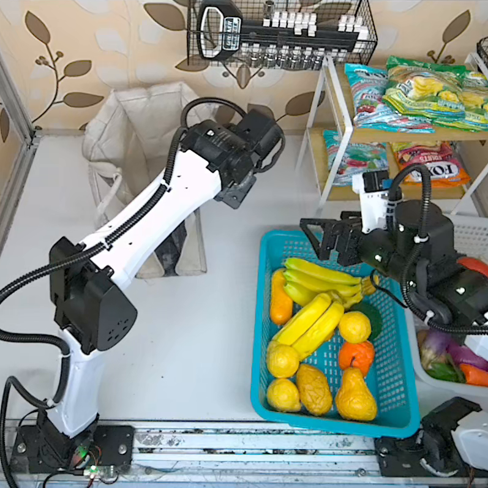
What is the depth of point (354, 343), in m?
0.80
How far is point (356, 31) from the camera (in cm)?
84.4
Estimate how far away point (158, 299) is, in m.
0.95
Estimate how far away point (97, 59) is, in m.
1.09
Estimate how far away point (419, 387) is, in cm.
73.3
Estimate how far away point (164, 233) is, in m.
0.54
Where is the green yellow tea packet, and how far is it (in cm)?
(416, 88), 75.7 cm
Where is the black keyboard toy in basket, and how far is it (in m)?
(284, 36), 0.845 m
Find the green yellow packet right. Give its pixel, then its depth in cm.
(484, 109), 76.2 cm
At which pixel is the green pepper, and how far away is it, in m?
(446, 370), 0.775 m
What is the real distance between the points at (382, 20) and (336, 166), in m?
0.40
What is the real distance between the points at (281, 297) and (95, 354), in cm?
43.7
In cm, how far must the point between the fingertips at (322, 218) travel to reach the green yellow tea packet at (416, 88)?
26.8
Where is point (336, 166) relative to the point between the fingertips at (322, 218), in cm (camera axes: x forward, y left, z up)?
4.0, -3.4, 9.1
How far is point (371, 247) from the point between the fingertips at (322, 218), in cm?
12.5
